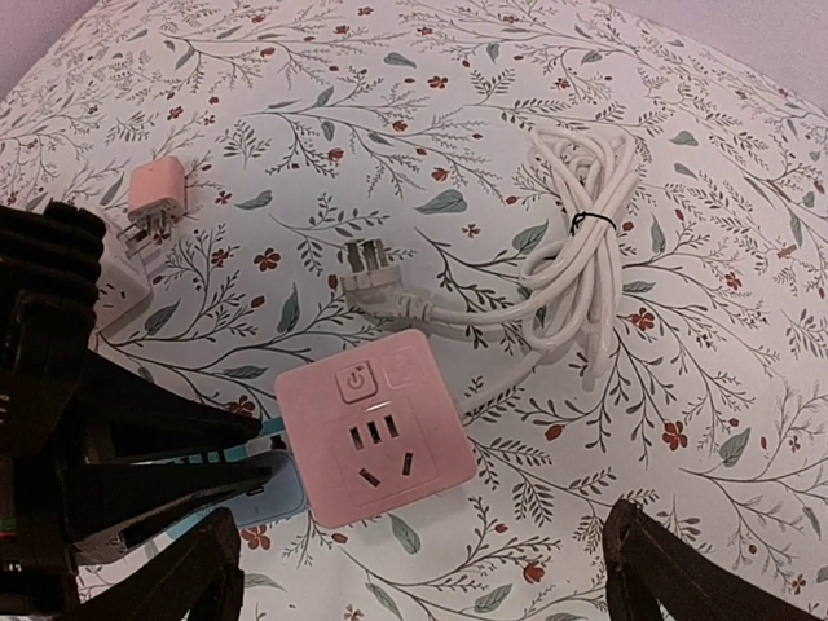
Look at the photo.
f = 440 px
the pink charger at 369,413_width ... 5.8 centimetres
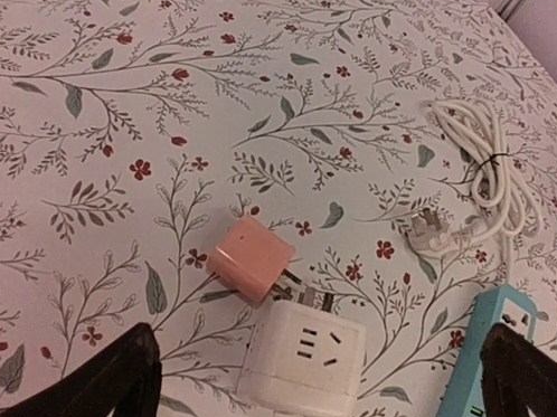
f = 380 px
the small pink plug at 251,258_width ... 4.1 centimetres
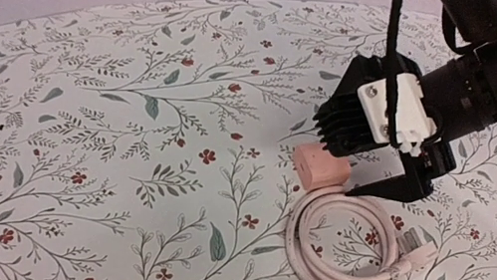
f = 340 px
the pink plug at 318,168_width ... 5.0 centimetres
